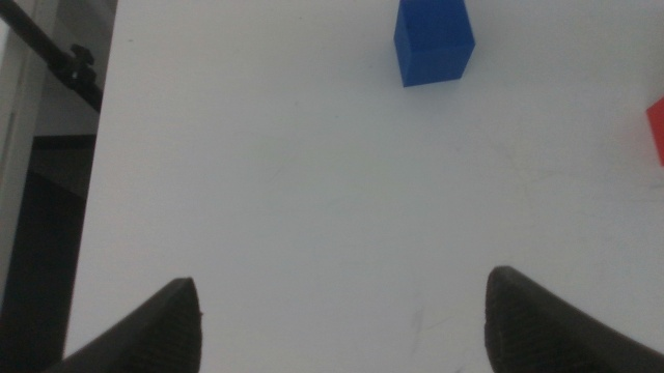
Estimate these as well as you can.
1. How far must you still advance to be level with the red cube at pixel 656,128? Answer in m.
Estimated 0.268 m.
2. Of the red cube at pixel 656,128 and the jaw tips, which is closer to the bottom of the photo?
The jaw tips are closer to the bottom edge than the red cube at pixel 656,128.
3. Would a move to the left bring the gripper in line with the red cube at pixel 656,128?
no
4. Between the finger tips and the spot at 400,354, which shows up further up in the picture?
The finger tips are further up in the picture.
